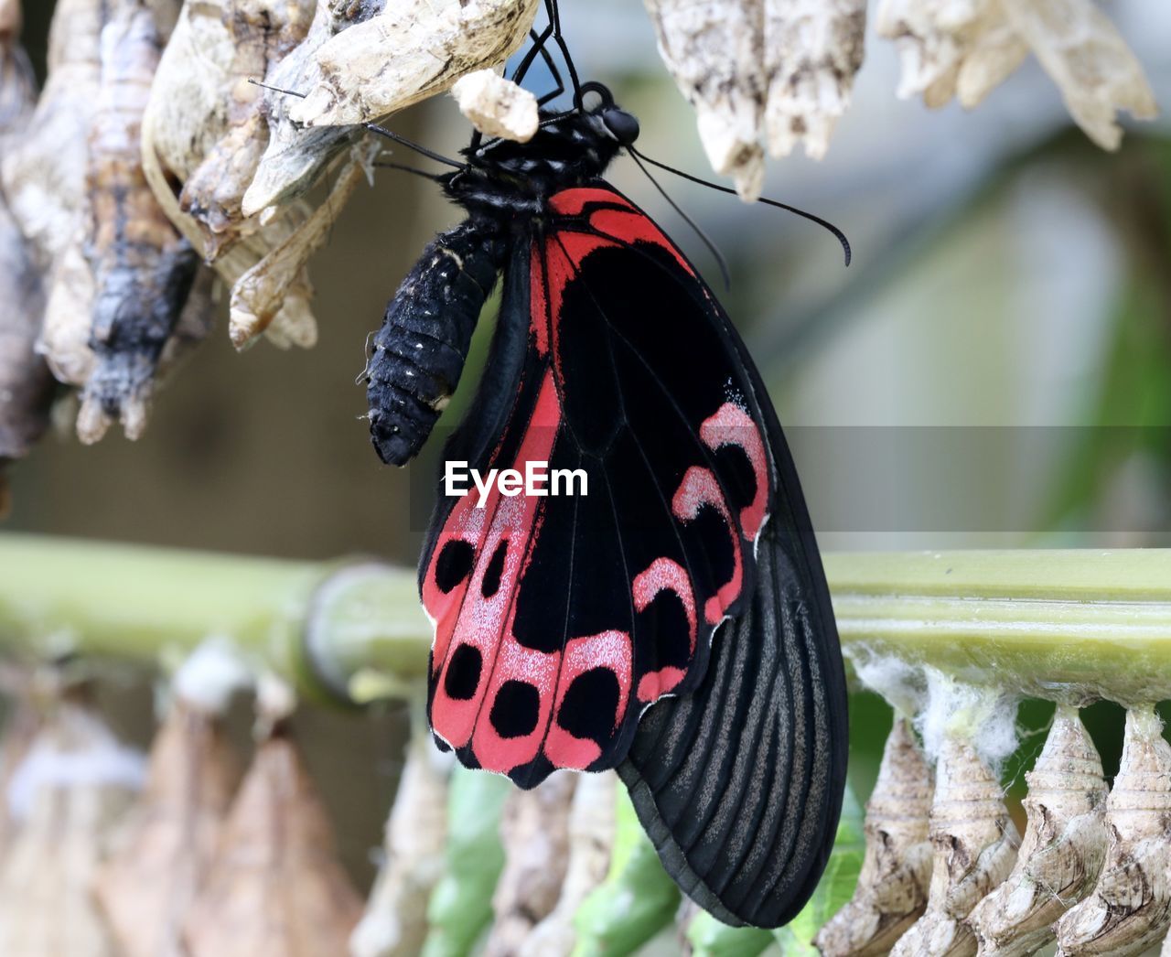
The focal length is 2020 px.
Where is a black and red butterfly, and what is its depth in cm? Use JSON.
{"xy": [627, 559], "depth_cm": 17.5}
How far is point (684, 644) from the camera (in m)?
0.17
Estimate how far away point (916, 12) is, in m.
0.13
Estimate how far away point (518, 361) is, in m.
0.18
